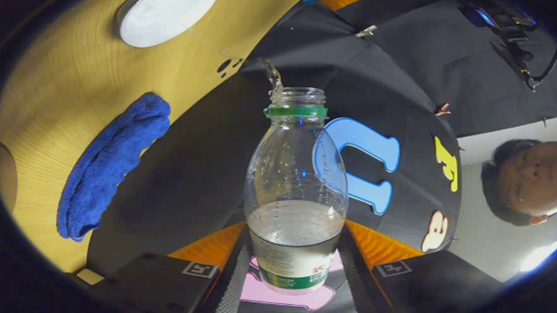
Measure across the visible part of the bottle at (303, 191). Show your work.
Actual span: about 5.6 cm
Opposite edges: (246, 182), (347, 198)
Span in pixels = sqrt((347 - 246)^2 + (198 - 182)^2) = 102 px
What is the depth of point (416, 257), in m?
0.07
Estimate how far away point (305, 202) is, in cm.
9.5
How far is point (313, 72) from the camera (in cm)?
46.0
